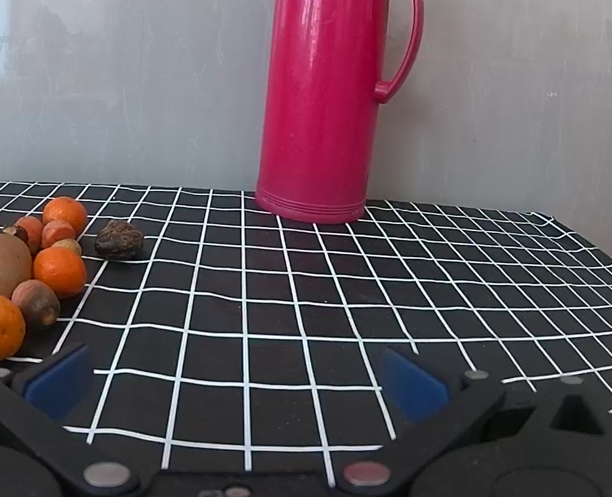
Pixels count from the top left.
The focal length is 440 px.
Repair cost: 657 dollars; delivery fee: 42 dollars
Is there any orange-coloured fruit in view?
Yes, there are some orange-coloured fruits on the left side.

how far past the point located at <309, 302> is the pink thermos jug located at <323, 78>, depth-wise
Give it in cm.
by 10.4 centimeters

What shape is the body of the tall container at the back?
Roughly a tall cylinder

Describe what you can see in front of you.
A tall pink jug with a handle stands at the back of a surface covered in a black cloth with a white grid. A pile of orange and brown round items, some of which look like fruit, sits on the left. A plain grey wall is behind, and your gripper's dark fingers with blue pads are at the bottom.

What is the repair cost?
The repair cost is 657 dollars.

